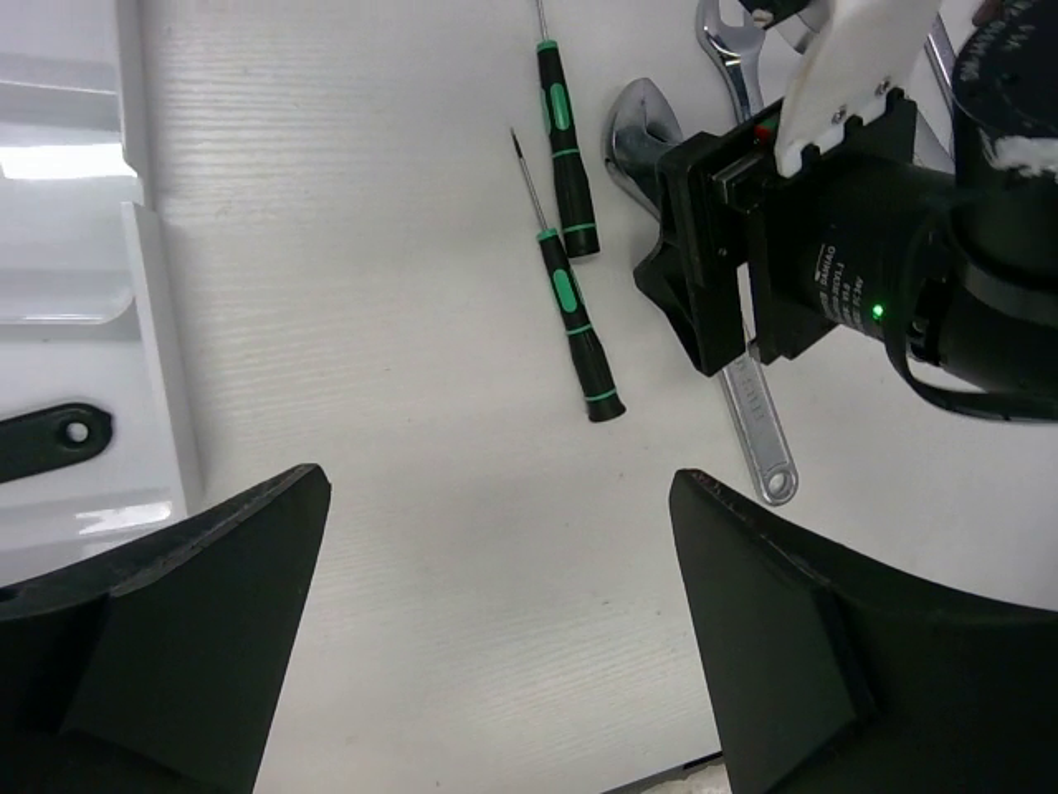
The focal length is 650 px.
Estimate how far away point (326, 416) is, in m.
0.294
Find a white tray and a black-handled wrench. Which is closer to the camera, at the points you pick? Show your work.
White tray: at (139, 282), depth ≈ 22.5 cm
Black-handled wrench: at (50, 445), depth ≈ 25.4 cm
Depths: 22.5 < 25.4
Closer: white tray
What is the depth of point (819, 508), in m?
0.393
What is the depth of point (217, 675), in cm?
9.7
